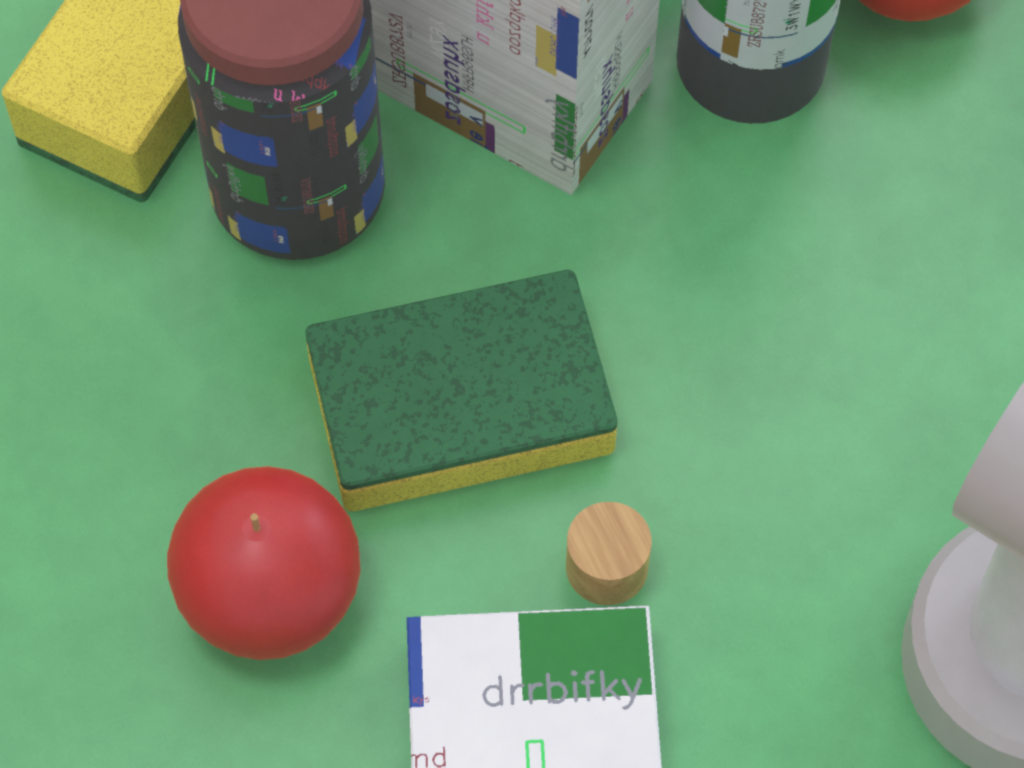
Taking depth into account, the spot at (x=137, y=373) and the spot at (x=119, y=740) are 144mm apart.
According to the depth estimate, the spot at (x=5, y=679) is 969mm from the camera.
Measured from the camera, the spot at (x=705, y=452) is 1009mm away.
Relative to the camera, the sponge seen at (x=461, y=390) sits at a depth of 990mm.
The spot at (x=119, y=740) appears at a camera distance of 960mm.
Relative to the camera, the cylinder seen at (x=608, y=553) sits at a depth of 964mm.
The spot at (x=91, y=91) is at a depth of 1030mm.
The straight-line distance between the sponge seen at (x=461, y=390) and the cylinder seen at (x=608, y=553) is 83mm.
